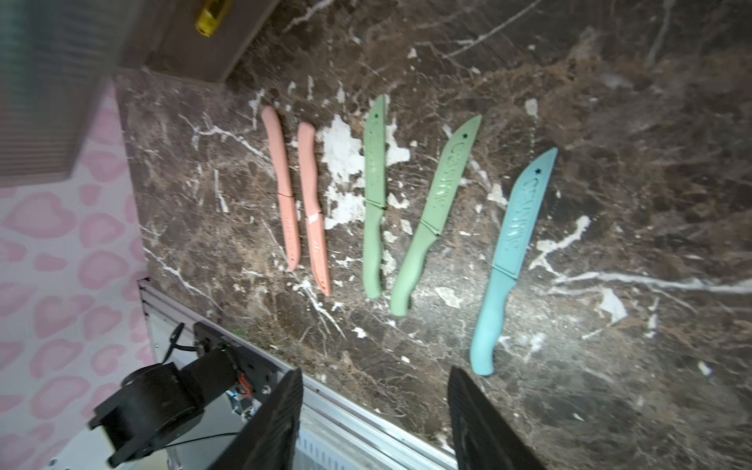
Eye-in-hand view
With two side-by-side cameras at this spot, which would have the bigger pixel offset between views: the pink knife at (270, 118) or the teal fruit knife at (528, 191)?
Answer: The teal fruit knife.
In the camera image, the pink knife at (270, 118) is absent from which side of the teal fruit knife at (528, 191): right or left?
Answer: Right.
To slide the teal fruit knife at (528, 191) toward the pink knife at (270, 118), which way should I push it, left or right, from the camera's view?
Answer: Left.
